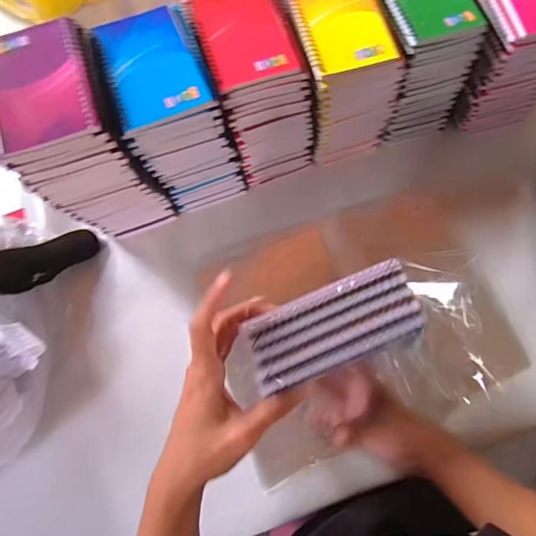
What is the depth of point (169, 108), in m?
0.433
